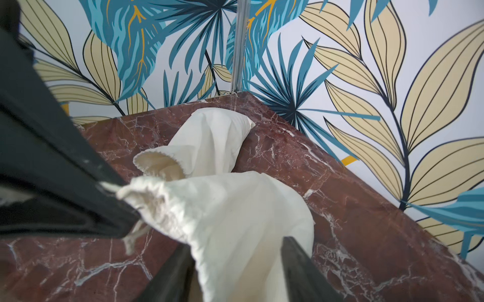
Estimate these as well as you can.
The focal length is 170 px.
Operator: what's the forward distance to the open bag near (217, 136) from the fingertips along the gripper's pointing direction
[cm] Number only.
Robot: 27.1
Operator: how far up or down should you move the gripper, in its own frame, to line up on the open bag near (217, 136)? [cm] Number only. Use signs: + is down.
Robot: 5.2
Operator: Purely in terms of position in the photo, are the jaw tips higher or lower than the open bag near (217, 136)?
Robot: lower
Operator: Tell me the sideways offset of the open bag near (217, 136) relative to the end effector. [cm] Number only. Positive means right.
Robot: -4.7
